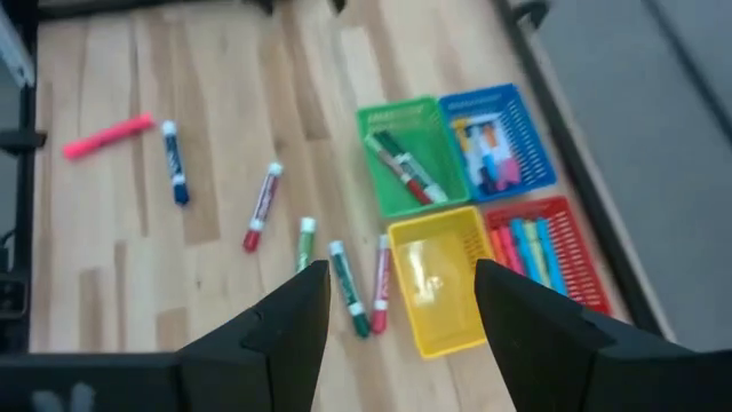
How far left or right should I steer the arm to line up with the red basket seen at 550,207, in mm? Right 218 mm.
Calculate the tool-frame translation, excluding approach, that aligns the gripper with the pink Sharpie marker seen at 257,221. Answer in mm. Left 149 mm, down 125 mm.
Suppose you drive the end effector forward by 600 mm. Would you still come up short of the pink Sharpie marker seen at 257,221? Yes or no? No.
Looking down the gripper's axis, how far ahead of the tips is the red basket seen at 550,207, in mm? ~338 mm.
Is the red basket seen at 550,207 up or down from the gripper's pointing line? Down.
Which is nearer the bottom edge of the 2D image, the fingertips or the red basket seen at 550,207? The fingertips.
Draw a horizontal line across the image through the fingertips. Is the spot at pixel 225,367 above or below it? Below.
